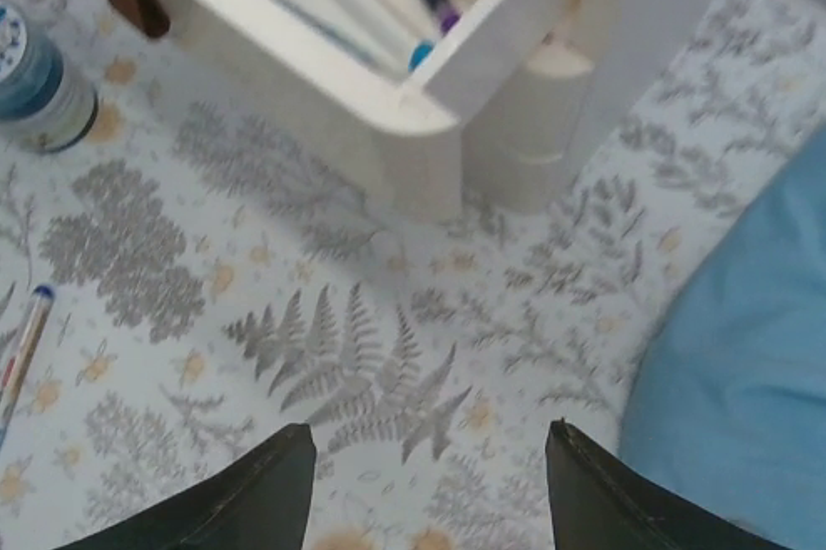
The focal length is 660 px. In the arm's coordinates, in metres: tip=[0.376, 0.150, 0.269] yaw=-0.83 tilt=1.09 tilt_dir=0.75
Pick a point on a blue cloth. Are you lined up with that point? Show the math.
Blue cloth: pixel (800, 400)
Spot straight below the gripper: (442, 473)
Gap right in the image ≈ 0.187 m
Gap up in the image ≈ 0.036 m
Image right, in the arm's axes = (cos(yaw), sin(yaw)) = (cos(-0.83), sin(-0.83)) = (0.675, -0.738)
Image up, in the arm's axes = (-sin(yaw), cos(yaw)) = (0.738, 0.675)
Move = gap right × image right + gap up × image up = 0.187 × (0.675, -0.738) + 0.036 × (0.738, 0.675) = (0.153, -0.114) m
Target = tip + move = (0.376, 0.150) + (0.153, -0.114) = (0.529, 0.036) m
Length of the move = √(0.153² + (-0.114)²) = 0.191 m
Lined up (within 0.02 m)? 0.191 ≥ 0.02, so no
